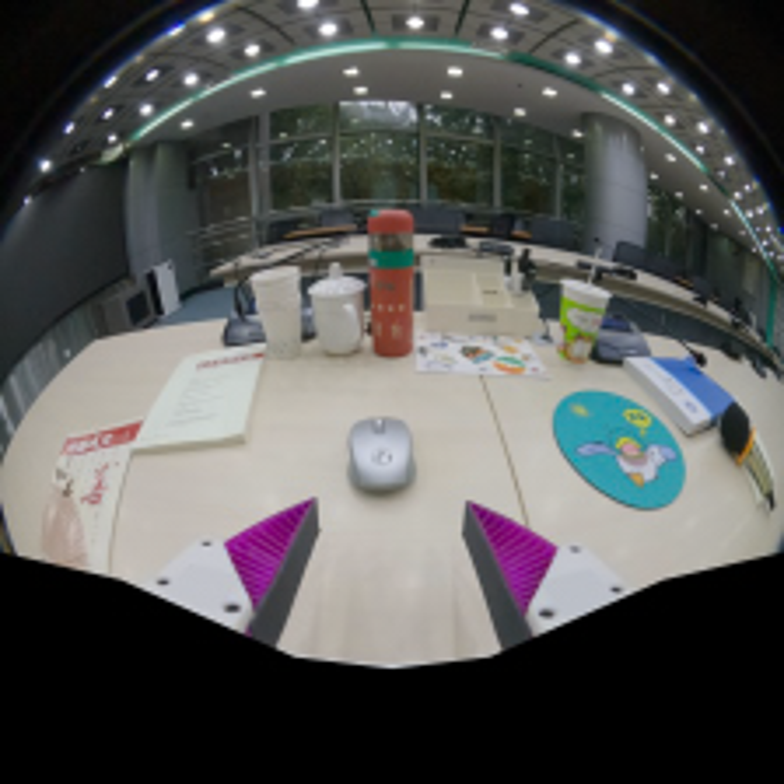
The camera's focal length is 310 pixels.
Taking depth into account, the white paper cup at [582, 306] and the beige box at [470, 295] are 0.23 m apart.
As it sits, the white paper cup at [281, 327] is 0.08 m tall.
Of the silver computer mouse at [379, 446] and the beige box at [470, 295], the silver computer mouse is less tall.
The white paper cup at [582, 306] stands 0.13 m high.
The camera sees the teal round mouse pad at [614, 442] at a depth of 0.30 m.
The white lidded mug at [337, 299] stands 0.12 m high.
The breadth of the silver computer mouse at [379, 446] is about 0.05 m.
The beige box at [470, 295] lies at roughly 0.56 m from the camera.
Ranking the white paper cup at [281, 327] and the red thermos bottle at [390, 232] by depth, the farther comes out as the white paper cup.
